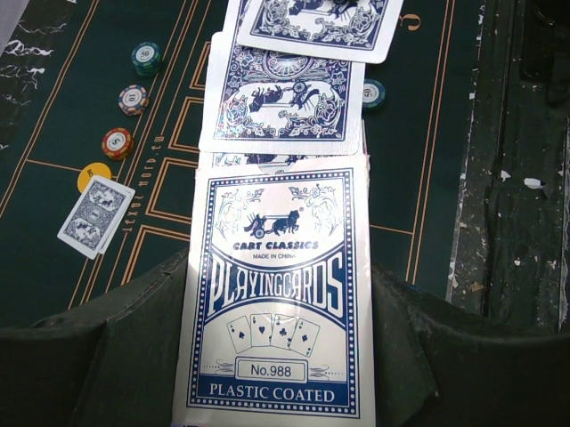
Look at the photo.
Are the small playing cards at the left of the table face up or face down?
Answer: Face down
Which one's further back, the spot at pixel (481, 257) or the spot at pixel (164, 85)?
Answer: the spot at pixel (164, 85)
please estimate depth for the box at (278, 294)
Round it. Don't use digits.
Answer: eleven centimetres
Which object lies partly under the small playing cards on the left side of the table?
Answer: A yellow disc lies partly under the small playing cards.
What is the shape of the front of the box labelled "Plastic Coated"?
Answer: Rectangular
